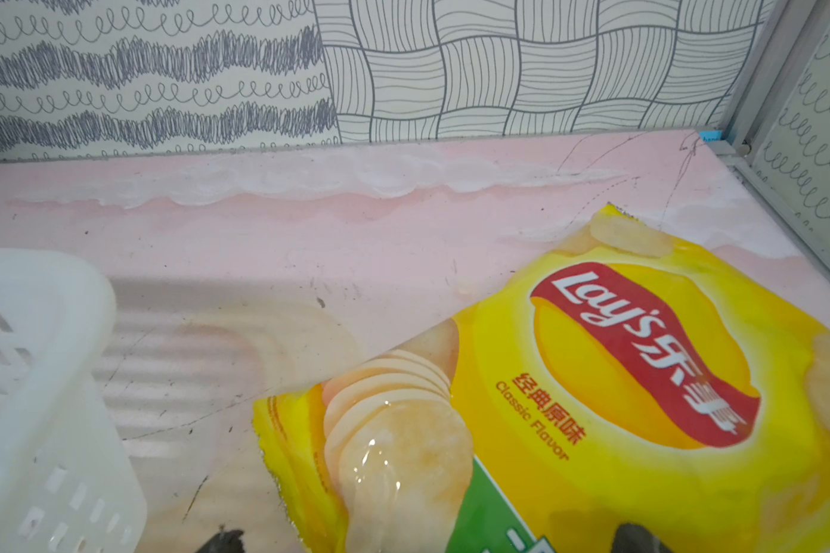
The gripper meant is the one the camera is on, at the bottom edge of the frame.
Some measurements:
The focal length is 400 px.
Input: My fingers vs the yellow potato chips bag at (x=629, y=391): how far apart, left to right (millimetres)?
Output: right: 64 mm
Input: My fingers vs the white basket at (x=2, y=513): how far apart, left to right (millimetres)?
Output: left: 84 mm
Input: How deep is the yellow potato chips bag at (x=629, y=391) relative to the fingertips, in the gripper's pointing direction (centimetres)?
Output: 4.1 cm
